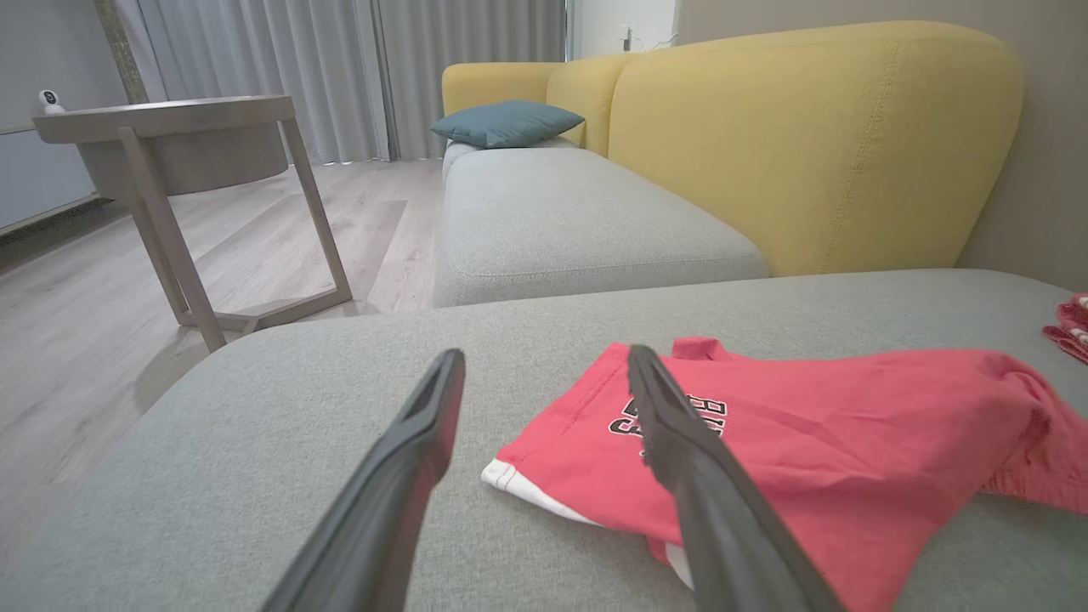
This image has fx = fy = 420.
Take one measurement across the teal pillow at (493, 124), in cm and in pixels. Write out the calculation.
Physical size ≈ 65.6 cm
Edge pixels: (430, 127), (584, 120)
Size in pixels = √((584 - 430)² + (127 - 120)²) = 154 px
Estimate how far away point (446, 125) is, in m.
1.72
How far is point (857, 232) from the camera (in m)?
0.63
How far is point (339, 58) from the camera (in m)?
3.04
